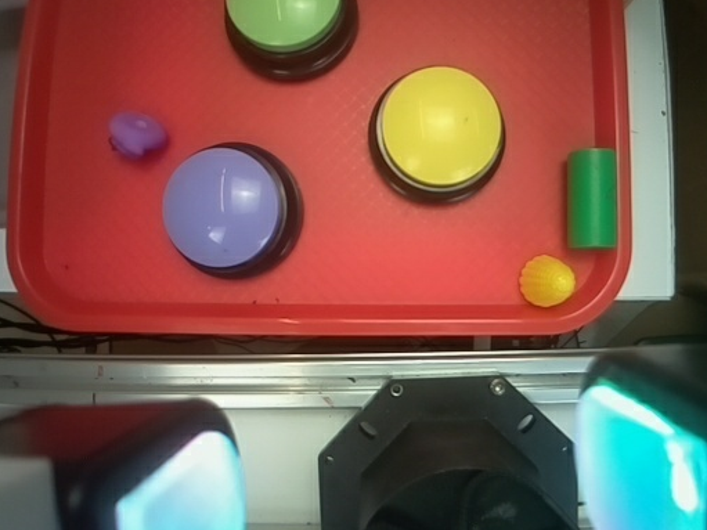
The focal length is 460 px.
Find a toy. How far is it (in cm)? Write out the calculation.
Location: (134, 134)
Endpoints: (113, 143), (159, 122)
Apparent size = √((159 − 113)² + (143 − 122)²) = 51 px
Real size ≈ 3.2 cm
Depth = focal length × real size / apparent size = 460 × 3.2 / 51 = 28.9 cm
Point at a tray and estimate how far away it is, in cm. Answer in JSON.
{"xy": [339, 291], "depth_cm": 30.3}
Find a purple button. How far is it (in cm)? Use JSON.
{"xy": [227, 209], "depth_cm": 27.0}
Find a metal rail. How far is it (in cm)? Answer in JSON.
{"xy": [311, 374], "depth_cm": 29.5}
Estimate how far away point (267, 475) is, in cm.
29.3
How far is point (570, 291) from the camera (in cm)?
29.8
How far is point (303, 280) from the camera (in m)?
0.302
